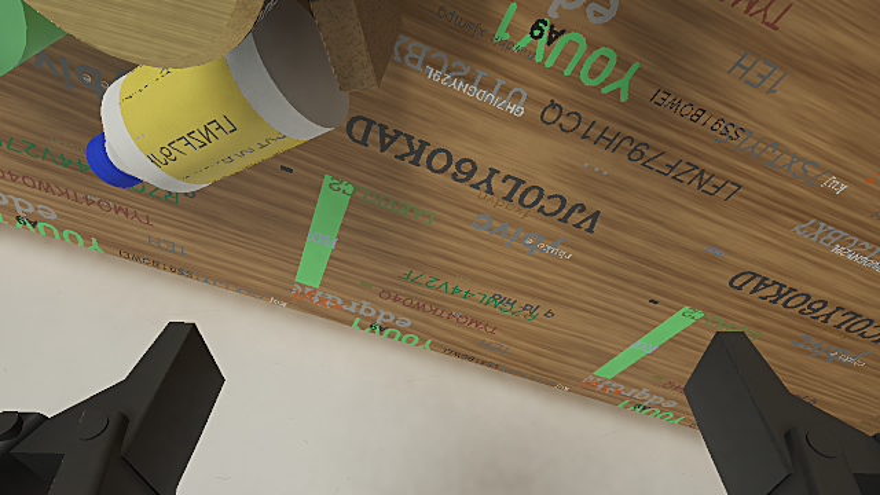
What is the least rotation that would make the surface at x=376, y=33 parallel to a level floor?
90°.
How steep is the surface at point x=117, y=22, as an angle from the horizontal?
0°.
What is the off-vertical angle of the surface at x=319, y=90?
0°.
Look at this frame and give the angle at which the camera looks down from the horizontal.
44°.
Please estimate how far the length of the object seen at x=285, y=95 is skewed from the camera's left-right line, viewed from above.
27°.
